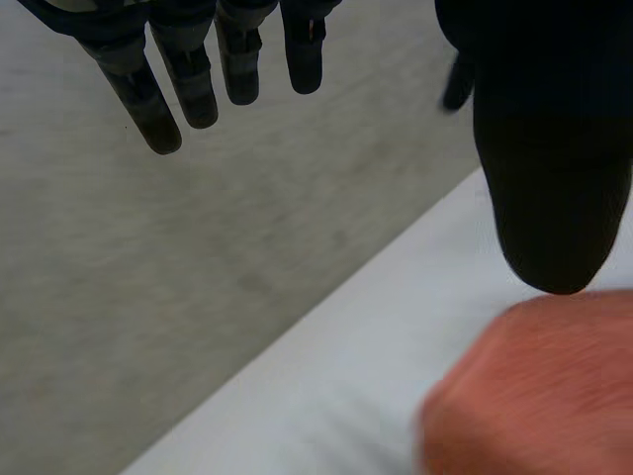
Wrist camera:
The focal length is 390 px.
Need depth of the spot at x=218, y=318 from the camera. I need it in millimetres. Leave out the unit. 636
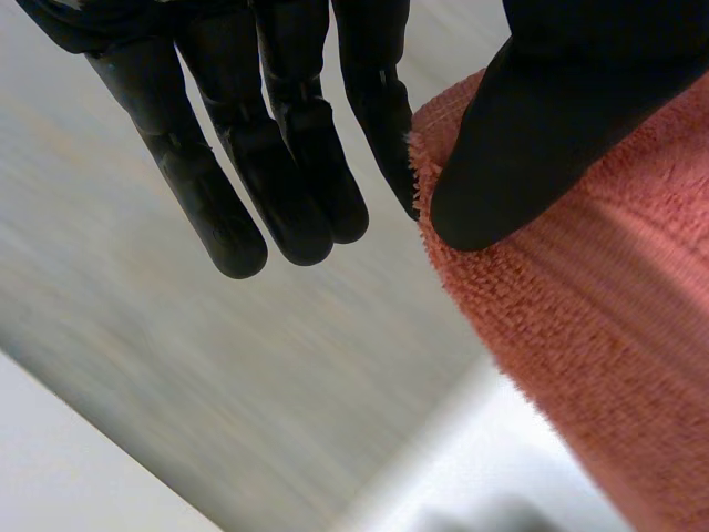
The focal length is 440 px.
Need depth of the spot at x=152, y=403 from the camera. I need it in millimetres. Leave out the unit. 532
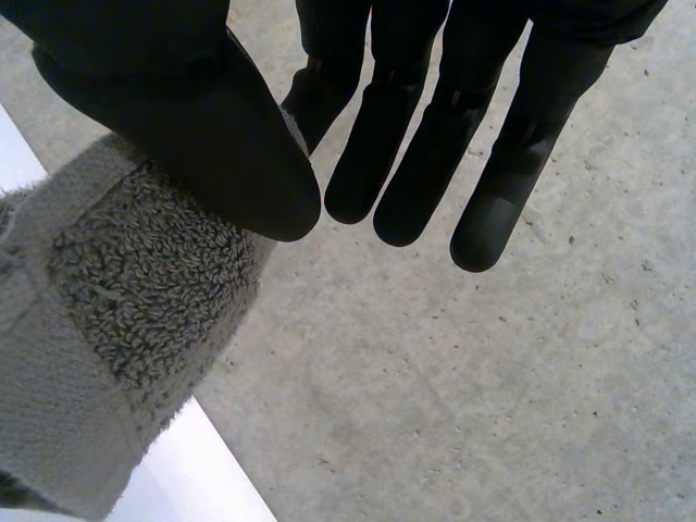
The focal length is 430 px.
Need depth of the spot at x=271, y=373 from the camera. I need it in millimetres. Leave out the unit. 654
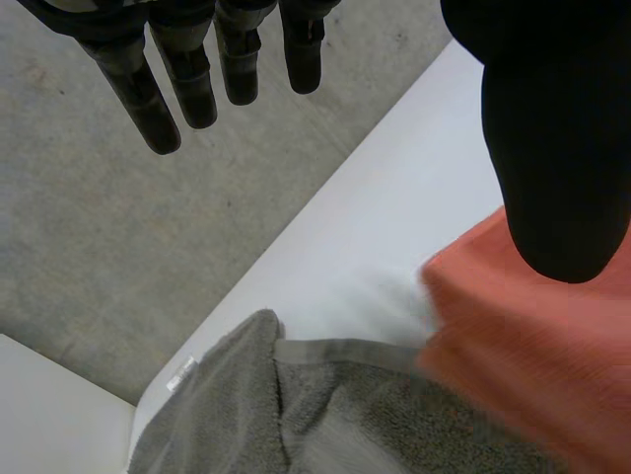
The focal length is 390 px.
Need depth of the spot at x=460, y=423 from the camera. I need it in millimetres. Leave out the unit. 202
